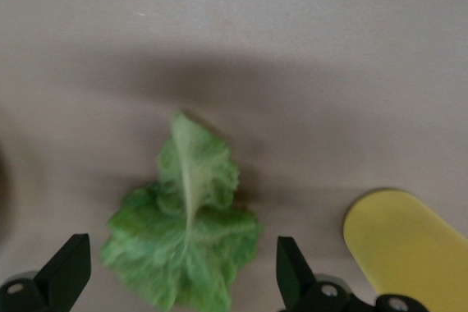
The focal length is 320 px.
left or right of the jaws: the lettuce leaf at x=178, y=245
left
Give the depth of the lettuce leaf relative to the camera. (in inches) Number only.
9.3
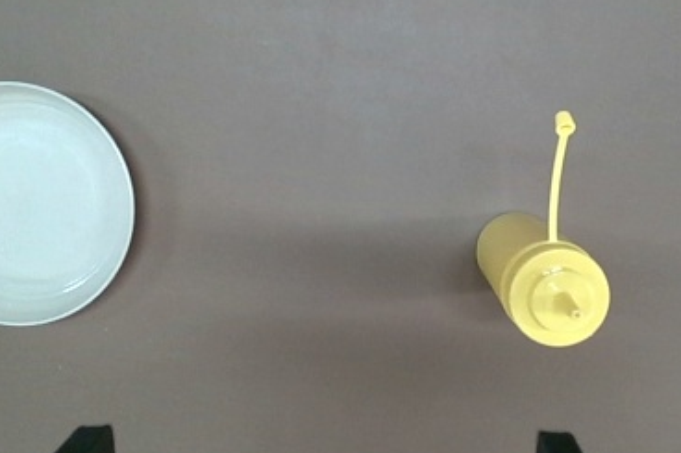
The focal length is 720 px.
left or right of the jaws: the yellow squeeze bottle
right
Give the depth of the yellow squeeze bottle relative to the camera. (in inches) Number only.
16.6
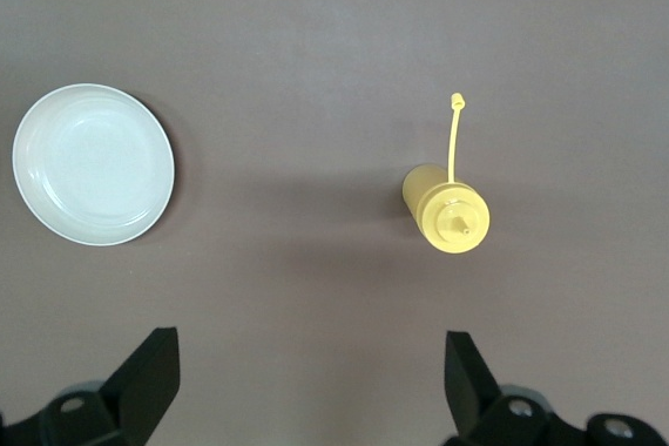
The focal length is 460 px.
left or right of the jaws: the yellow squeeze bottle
right
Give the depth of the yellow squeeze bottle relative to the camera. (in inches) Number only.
15.6
